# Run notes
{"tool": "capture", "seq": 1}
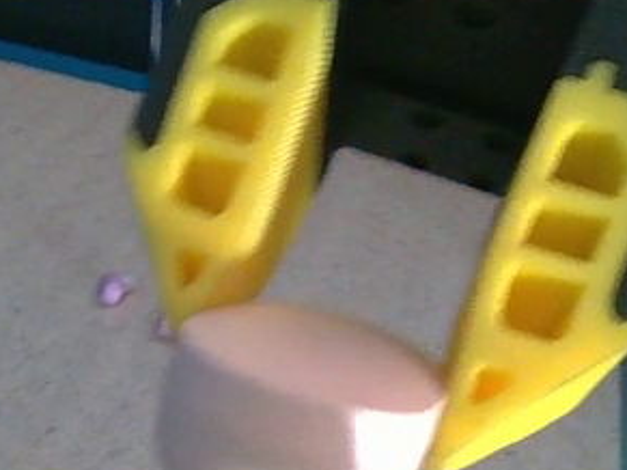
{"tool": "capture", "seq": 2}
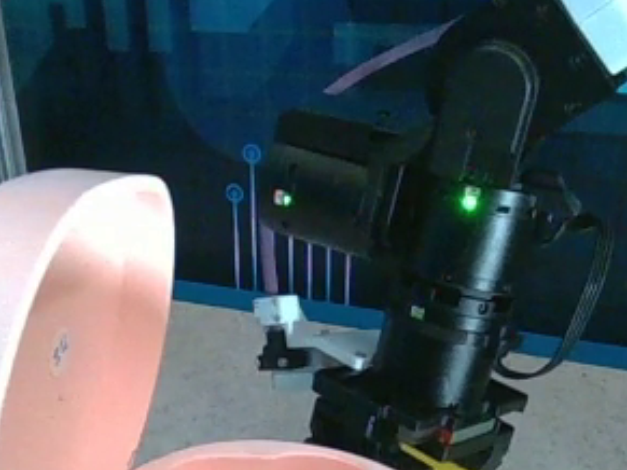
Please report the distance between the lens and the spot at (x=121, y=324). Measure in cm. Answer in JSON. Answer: {"estimate_cm": 10.1}
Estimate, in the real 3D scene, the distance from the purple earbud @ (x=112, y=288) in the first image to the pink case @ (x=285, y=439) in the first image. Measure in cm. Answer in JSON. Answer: {"estimate_cm": 41.8}
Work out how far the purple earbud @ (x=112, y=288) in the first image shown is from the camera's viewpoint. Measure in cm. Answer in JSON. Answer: {"estimate_cm": 50.6}
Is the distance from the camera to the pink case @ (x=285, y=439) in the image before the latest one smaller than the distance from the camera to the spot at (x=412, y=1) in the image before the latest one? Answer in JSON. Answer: {"estimate": true}
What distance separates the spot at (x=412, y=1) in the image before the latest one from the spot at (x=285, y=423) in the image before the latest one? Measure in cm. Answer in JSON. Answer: {"estimate_cm": 9.2}
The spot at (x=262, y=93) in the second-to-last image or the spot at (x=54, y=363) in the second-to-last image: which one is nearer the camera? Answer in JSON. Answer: {"estimate": "spot at (x=262, y=93) in the second-to-last image"}
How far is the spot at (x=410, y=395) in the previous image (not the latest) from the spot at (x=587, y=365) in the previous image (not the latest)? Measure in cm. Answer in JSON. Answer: {"estimate_cm": 2.9}
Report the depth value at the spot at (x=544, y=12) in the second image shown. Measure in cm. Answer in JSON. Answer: {"estimate_cm": 32.5}
